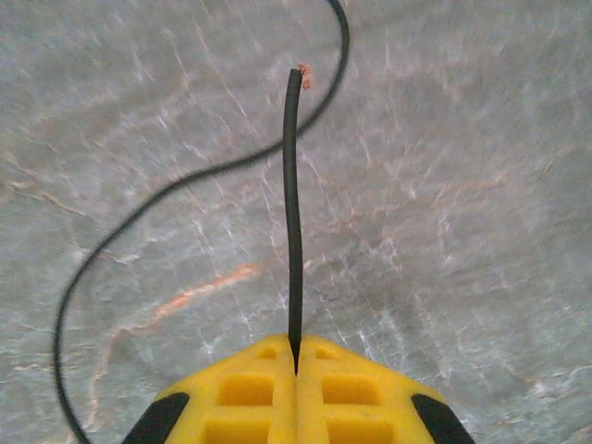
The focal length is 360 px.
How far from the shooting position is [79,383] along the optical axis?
168 millimetres

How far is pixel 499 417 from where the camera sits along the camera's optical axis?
5.56 inches

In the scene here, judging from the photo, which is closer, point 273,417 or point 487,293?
point 273,417

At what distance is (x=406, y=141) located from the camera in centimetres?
15.6

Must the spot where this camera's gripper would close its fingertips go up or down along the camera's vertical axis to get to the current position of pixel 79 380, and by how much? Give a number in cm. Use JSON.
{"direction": "down", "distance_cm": 4.1}

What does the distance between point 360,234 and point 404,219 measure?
0.02 meters

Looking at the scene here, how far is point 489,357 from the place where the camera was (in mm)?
144

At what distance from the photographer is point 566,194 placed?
0.14 metres

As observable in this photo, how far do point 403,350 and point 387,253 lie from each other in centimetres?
4.0

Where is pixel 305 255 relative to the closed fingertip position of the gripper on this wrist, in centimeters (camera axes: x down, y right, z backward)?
(-1.9, 0.2, -6.4)

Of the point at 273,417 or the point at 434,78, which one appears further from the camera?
the point at 434,78

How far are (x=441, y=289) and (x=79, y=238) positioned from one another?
0.556ft

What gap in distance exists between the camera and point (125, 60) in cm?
18.0

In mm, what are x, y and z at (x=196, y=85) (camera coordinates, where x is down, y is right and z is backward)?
(-64, -50, -173)

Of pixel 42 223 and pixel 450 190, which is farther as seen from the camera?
pixel 42 223

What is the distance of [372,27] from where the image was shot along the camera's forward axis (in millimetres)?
163

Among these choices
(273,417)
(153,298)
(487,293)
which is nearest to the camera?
(273,417)

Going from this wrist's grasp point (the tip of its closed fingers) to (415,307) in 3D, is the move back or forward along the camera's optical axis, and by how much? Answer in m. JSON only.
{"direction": "forward", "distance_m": 0.056}

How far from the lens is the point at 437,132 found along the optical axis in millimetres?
155

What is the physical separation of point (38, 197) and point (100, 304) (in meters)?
0.06

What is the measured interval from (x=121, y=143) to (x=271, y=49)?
8.6cm

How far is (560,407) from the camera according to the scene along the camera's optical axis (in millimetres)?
139

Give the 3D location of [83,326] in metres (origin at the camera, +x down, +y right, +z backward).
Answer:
(0.051, -0.103, -0.170)

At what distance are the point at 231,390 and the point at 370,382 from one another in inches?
1.07

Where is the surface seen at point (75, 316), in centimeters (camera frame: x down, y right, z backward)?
(4.7, -10.7, -17.1)

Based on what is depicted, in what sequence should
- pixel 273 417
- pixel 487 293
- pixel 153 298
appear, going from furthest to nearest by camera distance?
pixel 153 298, pixel 487 293, pixel 273 417

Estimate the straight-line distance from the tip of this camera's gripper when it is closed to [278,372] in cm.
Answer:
2.3
